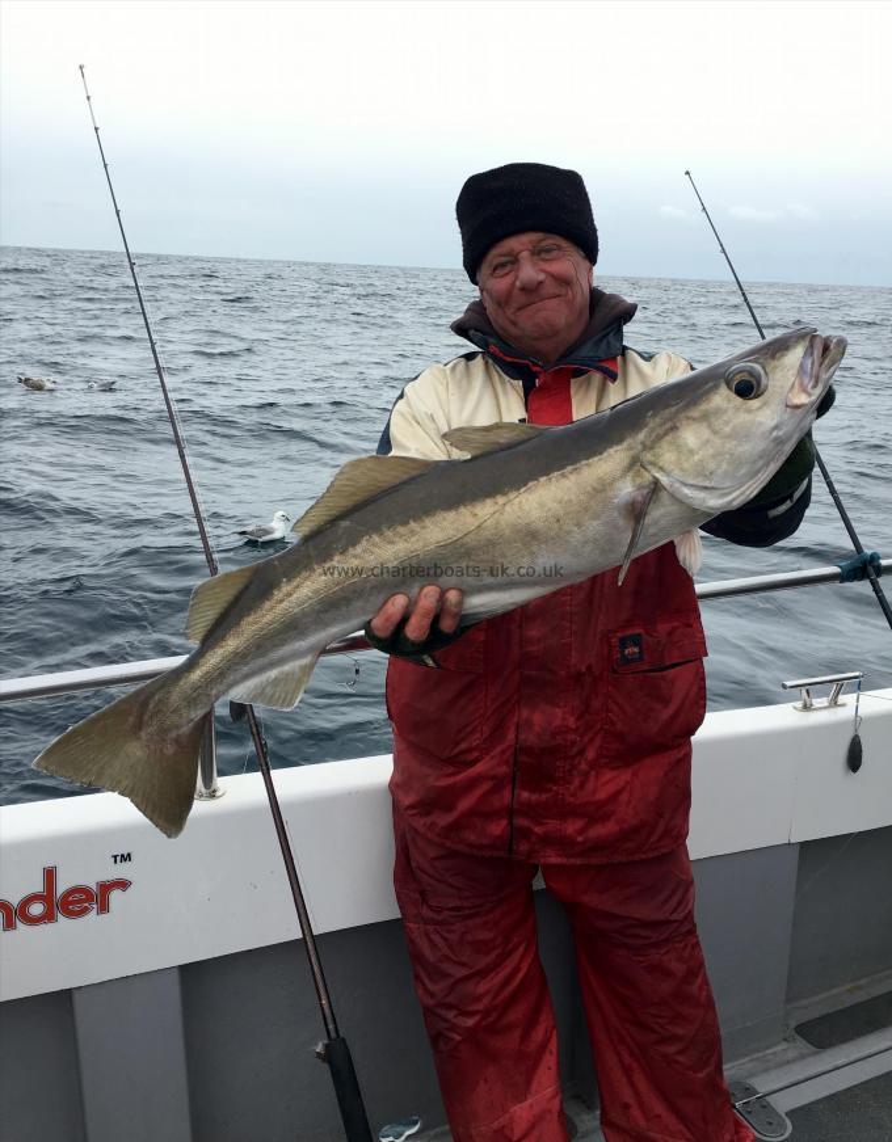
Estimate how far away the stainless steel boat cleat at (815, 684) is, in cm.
371.1
